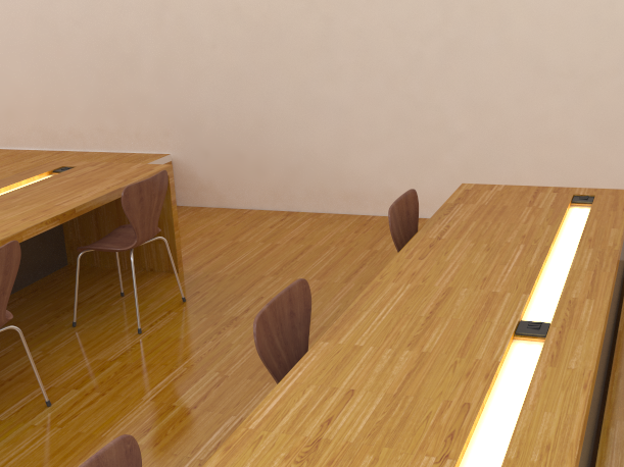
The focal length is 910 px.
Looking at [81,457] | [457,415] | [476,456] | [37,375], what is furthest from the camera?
[37,375]

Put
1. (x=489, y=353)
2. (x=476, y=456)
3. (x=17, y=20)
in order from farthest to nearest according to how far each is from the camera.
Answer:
(x=17, y=20)
(x=489, y=353)
(x=476, y=456)

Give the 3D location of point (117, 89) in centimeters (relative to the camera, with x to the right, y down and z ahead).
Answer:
(-135, -101, 638)

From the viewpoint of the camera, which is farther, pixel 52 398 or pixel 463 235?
pixel 52 398

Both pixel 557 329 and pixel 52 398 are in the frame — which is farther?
pixel 52 398

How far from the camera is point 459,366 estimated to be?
92.1 inches

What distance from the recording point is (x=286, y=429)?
2091 mm

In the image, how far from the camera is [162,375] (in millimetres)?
3818

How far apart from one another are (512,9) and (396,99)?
0.90 metres

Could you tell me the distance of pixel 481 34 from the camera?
5.32 m

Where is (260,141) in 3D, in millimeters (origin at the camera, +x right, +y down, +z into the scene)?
(-340, -620, 6080)

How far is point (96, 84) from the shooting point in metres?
6.43

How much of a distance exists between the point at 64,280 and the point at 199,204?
5.03 ft

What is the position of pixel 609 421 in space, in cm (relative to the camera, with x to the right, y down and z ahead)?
(87, 55, 263)

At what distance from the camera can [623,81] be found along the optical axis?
5.09 metres

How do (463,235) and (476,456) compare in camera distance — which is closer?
(476,456)

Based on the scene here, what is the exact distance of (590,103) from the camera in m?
5.20

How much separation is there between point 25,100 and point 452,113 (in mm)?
3184

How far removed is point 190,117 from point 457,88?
1876mm

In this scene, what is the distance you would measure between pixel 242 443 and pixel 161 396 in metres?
1.66

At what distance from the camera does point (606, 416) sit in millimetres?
2656

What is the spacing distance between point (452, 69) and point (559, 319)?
313 cm

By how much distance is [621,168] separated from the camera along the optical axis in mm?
5243
